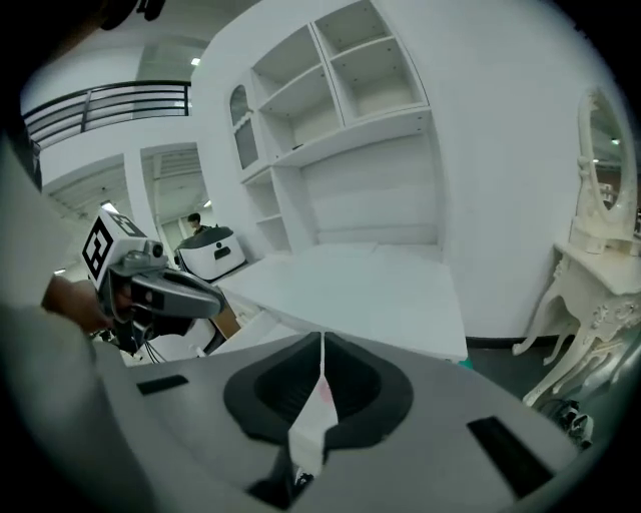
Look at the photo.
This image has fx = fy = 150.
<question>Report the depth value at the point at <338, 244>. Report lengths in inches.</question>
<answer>34.6 inches</answer>
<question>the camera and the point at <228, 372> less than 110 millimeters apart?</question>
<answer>Yes</answer>
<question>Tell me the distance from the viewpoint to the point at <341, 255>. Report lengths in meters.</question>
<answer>0.723 meters</answer>
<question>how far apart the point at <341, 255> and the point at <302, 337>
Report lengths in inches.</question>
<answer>24.9 inches</answer>
